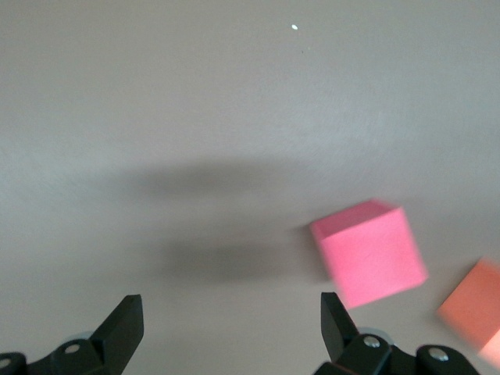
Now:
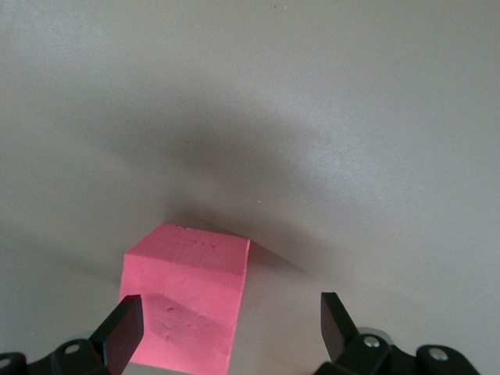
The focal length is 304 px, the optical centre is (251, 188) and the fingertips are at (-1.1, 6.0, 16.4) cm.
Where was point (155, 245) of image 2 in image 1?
[329, 228]
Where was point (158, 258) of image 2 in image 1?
[341, 231]
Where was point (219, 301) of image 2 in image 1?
[393, 234]
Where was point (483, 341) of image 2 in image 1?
out of view
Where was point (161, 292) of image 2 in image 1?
[355, 250]
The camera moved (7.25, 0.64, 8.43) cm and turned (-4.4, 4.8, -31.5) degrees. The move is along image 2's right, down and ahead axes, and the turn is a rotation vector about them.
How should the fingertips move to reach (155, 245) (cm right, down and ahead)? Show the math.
In image 1: (329, 228)
Lens distortion: small
Corrected for the turn = (329, 228) rotated by (4.4, -4.8, 31.5) degrees = (278, 232)
Shift in x = 278 - 155 = 123 px
Pixels from centre = 278 - 251 = 27 px
Depth = (focal length · move right - pixels from centre · move ahead) / shift = (304 · 7.25 - 27 · 8.43) / 123 = (2204 - 227.61) / 123 = 1976.39 / 123 = 16.1 cm
Right of the camera = (x - centre x) · depth / focal length = (155 - 251) · 16.1 / 304 = -5.1 cm
Down from the camera = (y - centre y) · depth / focal length = (245 - 188) · 16.1 / 304 = 3.0 cm
Offset = (right, down, depth) - fingertips = (-5.1, 3.0, 16.1) - (-1.1, 6.0, 16.4) = (-4.0, -3.0, -0.3) cm
Between the fingers? no
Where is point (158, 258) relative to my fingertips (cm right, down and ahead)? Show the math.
In image 1: (341, 231)
Lens distortion: small
Corrected for the turn = (341, 231) rotated by (4.4, -4.8, 31.5) degrees = (286, 241)
Shift in x = 286 - 158 = 128 px
Pixels from centre = 286 - 251 = 35 px
Depth = (focal length · move right - pixels from centre · move ahead) / shift = (304 · 7.25 - 35 · 8.43) / 128 = (2204 - 295.05) / 128 = 1908.95 / 128 = 14.9 cm
Right of the camera = (x - centre x) · depth / focal length = (158 - 251) · 14.9 / 304 = -4.6 cm
Down from the camera = (y - centre y) · depth / focal length = (258 - 188) · 14.9 / 304 = 3.4 cm
Offset = (right, down, depth) - fingertips = (-4.6, 3.4, 14.9) - (-1.1, 6.0, 16.4) = (-3.5, -2.6, -1.5) cm
Between the fingers? no
